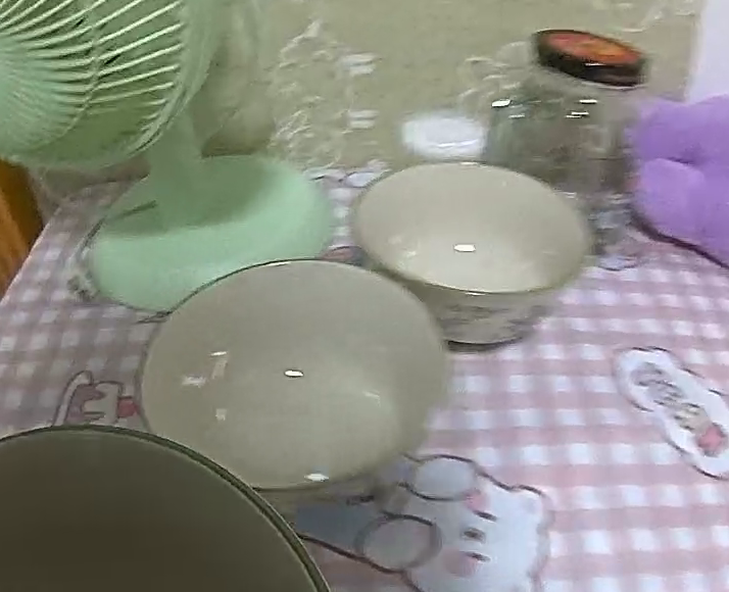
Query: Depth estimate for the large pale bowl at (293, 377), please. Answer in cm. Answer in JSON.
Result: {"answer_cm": 29.0}
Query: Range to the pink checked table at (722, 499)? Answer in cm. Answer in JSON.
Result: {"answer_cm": 27.3}
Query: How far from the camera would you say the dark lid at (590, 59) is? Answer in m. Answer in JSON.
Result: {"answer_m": 0.336}
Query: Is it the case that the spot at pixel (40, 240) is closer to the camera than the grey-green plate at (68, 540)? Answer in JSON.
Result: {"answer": false}
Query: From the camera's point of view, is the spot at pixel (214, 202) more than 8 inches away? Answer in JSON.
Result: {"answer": true}
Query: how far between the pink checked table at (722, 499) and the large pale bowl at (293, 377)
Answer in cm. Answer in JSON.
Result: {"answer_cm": 22.6}
